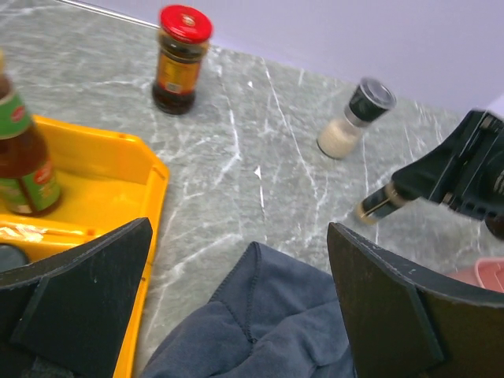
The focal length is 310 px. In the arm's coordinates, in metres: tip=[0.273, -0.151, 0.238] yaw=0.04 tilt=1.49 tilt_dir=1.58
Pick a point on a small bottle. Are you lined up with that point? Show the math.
Small bottle: pixel (376, 206)
Where the gripper would land if lowered straight down: (168, 320)
Gap right in the picture ≈ 0.252 m
Gap up in the picture ≈ 0.158 m
Picture right, in the arm's axes = (cos(yaw), sin(yaw)) = (cos(0.04), sin(0.04)) = (0.999, 0.040)
Picture up, in the arm's axes = (-sin(yaw), cos(yaw)) = (-0.040, 0.999)
Move = gap right × picture right + gap up × picture up = 0.252 × (0.999, 0.040) + 0.158 × (-0.040, 0.999) = (0.245, 0.168) m
Goal = tip + move = (0.273, -0.151) + (0.245, 0.168) = (0.518, 0.017) m
Length of the move = √(0.245² + 0.168²) = 0.297 m
Lined up (within 0.02 m)? 0.297 ≥ 0.02, so no
